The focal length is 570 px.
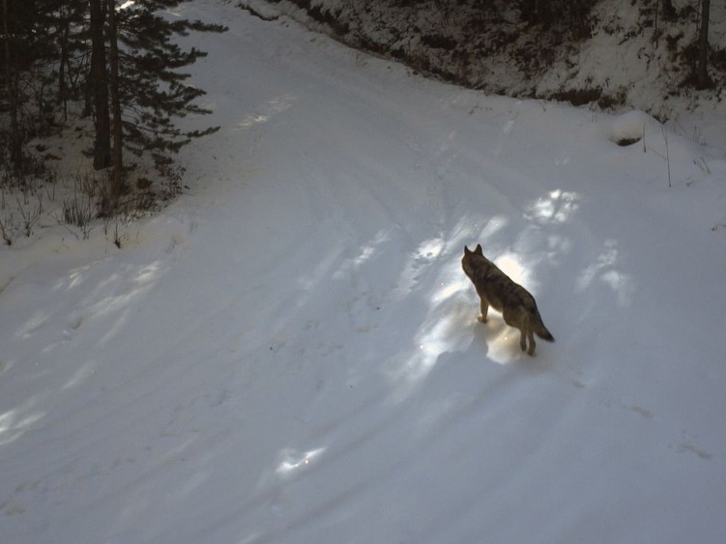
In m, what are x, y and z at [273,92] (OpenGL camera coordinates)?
(-2.69, 5.39, -17.13)

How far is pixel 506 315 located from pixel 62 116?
1339 centimetres

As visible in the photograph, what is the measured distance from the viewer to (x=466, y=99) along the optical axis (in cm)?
1477

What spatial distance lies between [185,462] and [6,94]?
13.1 m

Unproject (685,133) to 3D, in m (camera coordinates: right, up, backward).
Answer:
(6.26, 2.68, -10.98)

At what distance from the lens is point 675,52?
13.0m

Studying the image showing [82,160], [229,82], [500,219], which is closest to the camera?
[500,219]

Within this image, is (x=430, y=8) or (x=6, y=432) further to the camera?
(x=430, y=8)

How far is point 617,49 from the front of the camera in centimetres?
1419

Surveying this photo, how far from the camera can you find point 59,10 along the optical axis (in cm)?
1195

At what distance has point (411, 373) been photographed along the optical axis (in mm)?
6272

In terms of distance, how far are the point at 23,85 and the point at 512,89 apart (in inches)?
524

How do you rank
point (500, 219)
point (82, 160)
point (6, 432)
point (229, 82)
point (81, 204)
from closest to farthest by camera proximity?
1. point (6, 432)
2. point (500, 219)
3. point (81, 204)
4. point (82, 160)
5. point (229, 82)

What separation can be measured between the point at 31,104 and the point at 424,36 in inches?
477

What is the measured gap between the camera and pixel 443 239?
897cm

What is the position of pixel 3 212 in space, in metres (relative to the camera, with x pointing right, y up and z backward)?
(-6.54, 1.09, -10.44)

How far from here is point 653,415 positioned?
5.22 metres

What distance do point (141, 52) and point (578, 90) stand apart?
13.4 meters

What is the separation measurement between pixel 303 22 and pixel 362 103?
10346 mm

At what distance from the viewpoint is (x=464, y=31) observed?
18.6m

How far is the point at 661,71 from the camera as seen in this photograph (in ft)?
42.7

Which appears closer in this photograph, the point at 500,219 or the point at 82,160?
the point at 500,219
